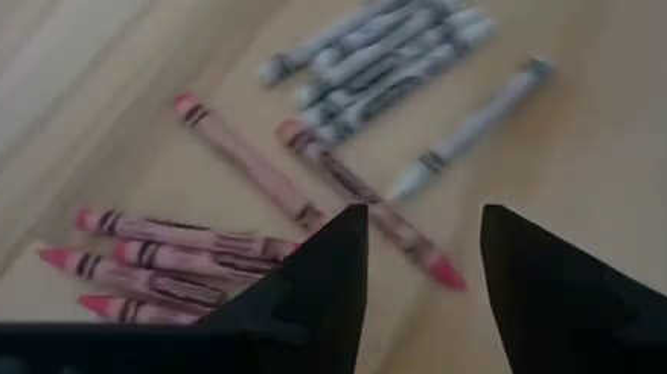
If someone wants the gripper to touch the pink crayon located at (x=122, y=309), which way, right or left, should they move it in the camera's view? Answer: left
If the pink-red crayon located at (x=297, y=139) and the pink crayon located at (x=122, y=309) were both pushed leftward across the camera's view, which of the pink crayon located at (x=122, y=309) or the pink-red crayon located at (x=297, y=139) would be in the lead? Answer: the pink crayon
Sweeping upward from the bottom border of the picture, would the pink-red crayon located at (x=297, y=139) be reached before the pink crayon located at (x=122, y=309)? Answer: no
Which of the pink crayon located at (x=122, y=309) or the pink-red crayon located at (x=297, y=139) leaves more empty space between itself and the bottom of the image? Answer: the pink-red crayon
